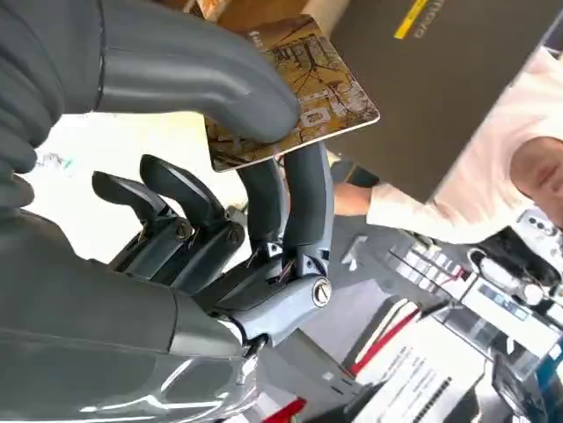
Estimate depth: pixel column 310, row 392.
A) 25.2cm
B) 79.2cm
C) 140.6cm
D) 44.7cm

C)

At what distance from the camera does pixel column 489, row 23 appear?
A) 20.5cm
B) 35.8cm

B)

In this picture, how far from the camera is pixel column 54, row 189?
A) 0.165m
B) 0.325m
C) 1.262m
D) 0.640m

B)

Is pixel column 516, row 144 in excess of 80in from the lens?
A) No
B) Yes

A)

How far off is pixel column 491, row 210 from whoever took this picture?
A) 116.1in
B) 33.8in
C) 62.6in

B)

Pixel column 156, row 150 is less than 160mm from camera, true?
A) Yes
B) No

B)

